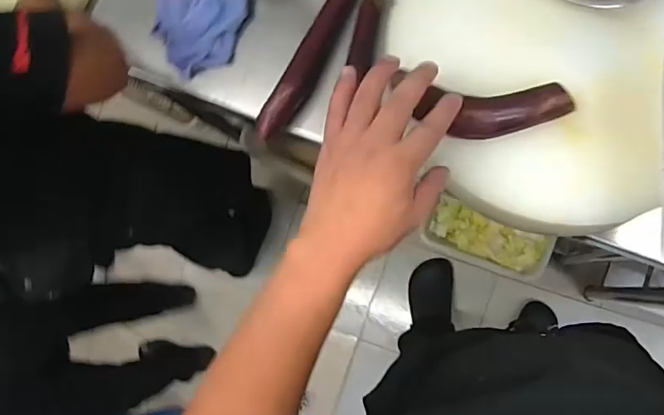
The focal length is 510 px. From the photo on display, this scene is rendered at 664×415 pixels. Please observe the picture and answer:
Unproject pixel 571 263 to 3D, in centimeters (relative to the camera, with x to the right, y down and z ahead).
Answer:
(58.3, 14.4, 115.0)

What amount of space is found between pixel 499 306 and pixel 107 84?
1071 mm

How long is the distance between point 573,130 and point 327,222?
24.1 centimetres

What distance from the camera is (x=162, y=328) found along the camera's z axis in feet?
4.992

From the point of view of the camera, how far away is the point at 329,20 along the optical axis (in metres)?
0.595

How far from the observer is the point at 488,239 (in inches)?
43.26

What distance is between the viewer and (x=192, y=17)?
61.2cm

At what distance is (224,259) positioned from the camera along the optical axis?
1375mm

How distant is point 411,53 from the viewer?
0.465m

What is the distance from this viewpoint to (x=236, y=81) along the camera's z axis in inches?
24.96

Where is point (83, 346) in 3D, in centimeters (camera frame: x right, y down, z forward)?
(-91.2, 48.5, 162.3)

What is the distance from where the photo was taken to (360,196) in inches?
14.12

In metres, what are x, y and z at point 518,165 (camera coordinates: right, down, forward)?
(0.163, -0.037, 0.427)

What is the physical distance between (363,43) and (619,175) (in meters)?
0.325

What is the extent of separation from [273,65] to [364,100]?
29.3 centimetres

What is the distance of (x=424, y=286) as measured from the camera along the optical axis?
1297 mm

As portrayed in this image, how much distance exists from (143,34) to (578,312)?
3.813 feet
